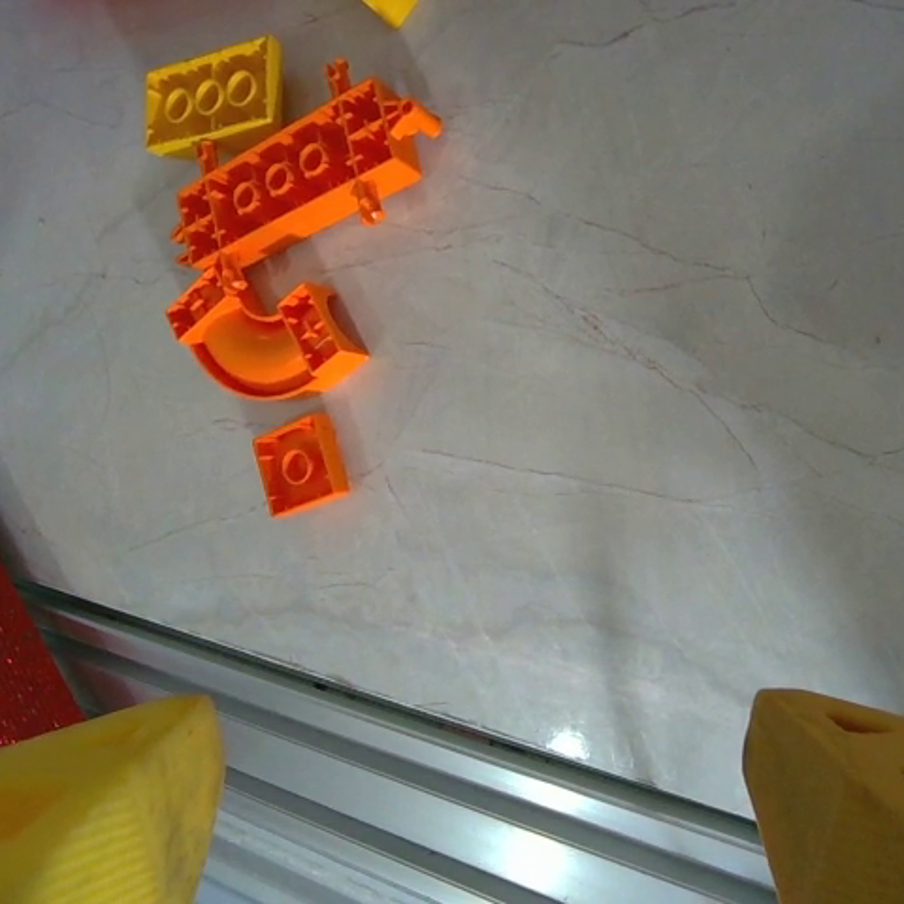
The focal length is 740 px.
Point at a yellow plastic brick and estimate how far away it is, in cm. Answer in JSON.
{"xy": [221, 95], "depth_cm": 28.0}
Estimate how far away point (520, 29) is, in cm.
25.0
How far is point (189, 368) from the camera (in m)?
0.316
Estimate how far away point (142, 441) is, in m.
0.329
